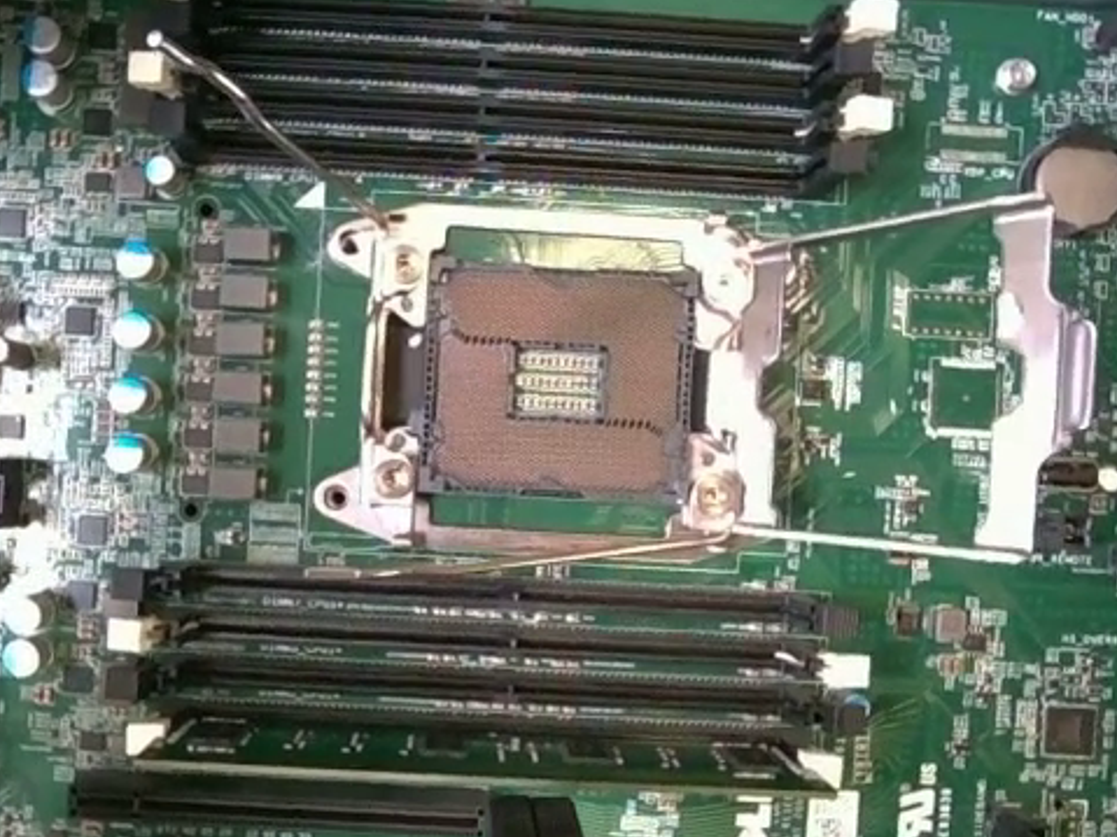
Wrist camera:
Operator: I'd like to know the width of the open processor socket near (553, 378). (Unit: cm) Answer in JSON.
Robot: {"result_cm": 5.8}
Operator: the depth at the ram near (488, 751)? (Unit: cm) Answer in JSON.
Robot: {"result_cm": 19.1}
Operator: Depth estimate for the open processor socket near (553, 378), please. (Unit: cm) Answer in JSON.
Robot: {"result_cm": 20.5}
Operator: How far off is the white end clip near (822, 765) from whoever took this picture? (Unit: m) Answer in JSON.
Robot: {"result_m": 0.187}
